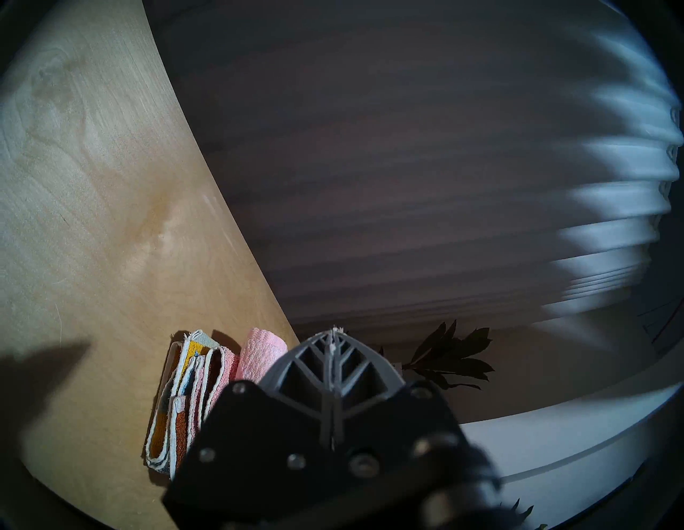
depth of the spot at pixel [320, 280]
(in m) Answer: Close to 1.265 metres.
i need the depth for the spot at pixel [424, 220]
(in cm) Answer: 106.0 centimetres from the camera.
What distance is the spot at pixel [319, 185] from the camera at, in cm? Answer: 96.6 centimetres or so.
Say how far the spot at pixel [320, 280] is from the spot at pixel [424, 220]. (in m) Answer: I get 0.553 metres.
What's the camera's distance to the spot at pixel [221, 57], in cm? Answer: It's about 68.8 centimetres away.
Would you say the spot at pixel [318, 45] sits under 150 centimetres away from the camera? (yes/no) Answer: Yes
